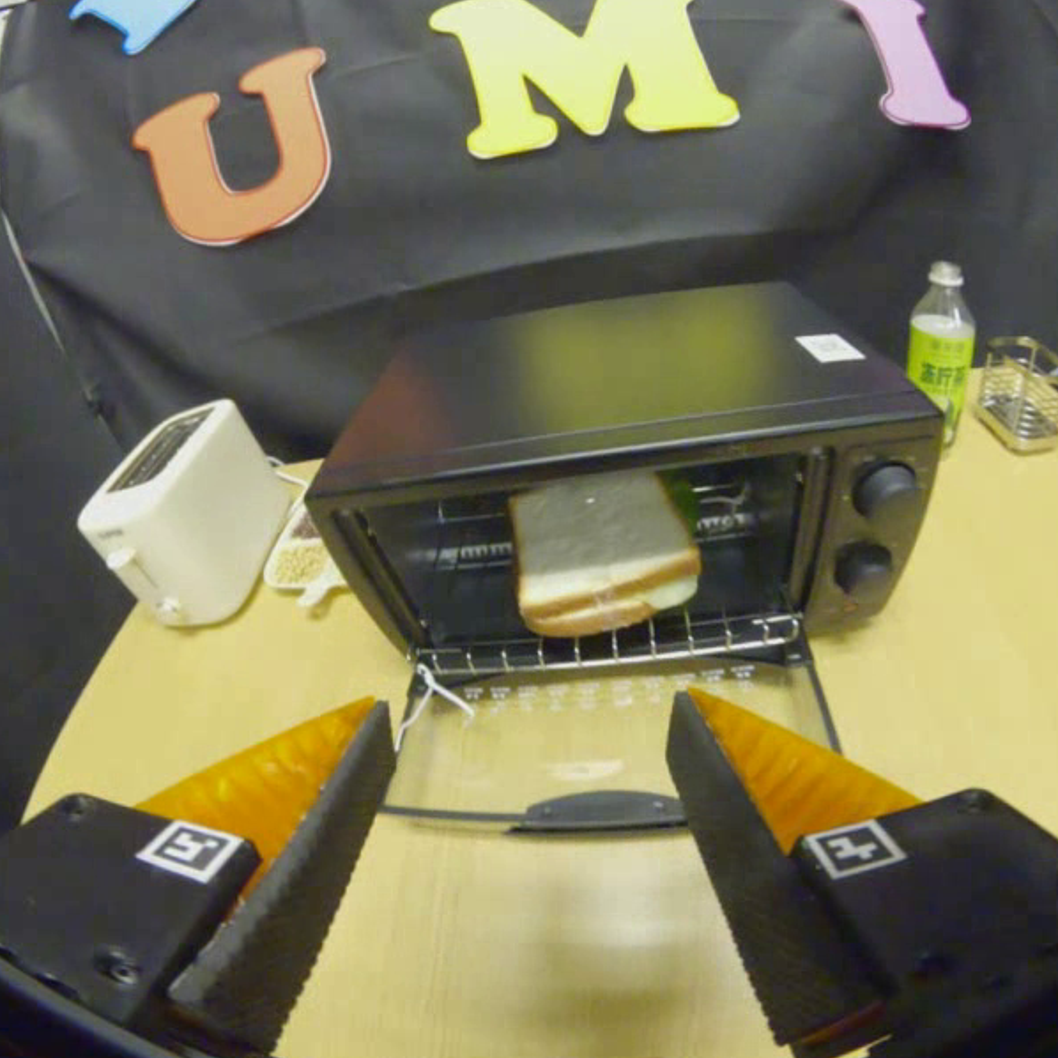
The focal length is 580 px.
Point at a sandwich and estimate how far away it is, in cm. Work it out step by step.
Pixel: (600, 526)
Edges: (517, 562), (695, 545)
Size in the image = √((695 - 517)² + (562 - 545)²) = 179 px
Actual size ≈ 9.8 cm
Distance from the camera = focal length × actual size / size in the image = 580 × 9.8 / 179 = 31.8 cm
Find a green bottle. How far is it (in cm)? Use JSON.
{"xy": [938, 358], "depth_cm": 38.8}
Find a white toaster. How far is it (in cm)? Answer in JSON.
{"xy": [184, 513], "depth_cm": 43.4}
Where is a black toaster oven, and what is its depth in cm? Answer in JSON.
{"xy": [719, 390], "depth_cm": 26.9}
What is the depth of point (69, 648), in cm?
76.0
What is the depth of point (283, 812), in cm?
8.7
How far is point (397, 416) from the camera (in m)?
0.31
